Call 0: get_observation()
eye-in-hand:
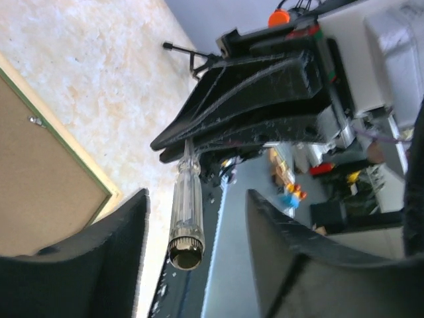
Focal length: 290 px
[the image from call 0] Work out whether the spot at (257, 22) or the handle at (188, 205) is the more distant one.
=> The spot at (257, 22).
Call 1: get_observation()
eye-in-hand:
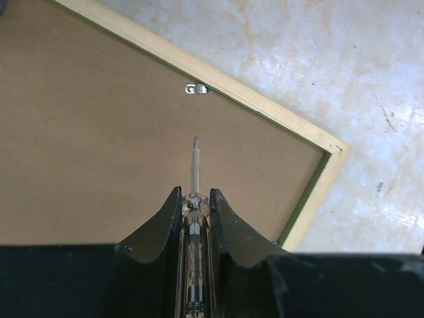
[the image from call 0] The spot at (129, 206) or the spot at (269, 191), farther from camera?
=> The spot at (269, 191).
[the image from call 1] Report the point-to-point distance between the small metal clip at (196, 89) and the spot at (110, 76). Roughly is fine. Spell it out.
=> Seven centimetres.
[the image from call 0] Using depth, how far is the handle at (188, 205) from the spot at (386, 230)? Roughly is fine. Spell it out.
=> Four hundred thirty-seven centimetres.
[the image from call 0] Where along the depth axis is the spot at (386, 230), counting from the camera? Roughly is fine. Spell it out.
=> Three hundred seventy-seven centimetres.
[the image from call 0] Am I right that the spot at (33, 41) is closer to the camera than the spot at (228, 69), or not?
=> No.
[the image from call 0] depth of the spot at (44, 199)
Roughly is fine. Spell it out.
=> Thirty-two centimetres.
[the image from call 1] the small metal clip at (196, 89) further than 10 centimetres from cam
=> Yes.
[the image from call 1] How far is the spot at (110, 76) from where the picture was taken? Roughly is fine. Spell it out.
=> Twenty-three centimetres.
